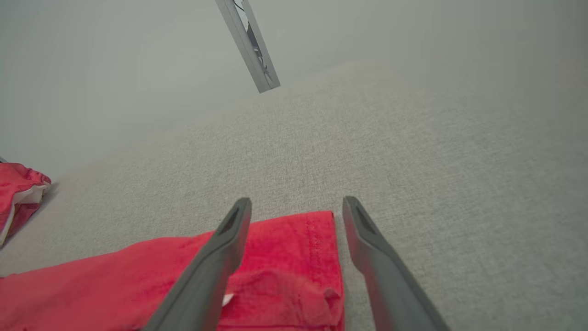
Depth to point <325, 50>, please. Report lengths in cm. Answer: 60.4 centimetres
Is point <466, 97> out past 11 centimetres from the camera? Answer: yes
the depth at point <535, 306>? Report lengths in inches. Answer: 3.8 inches
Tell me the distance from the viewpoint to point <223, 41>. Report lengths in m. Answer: 0.572 metres
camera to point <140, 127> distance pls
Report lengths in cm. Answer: 72.1 centimetres
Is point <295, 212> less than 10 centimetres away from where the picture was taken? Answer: no
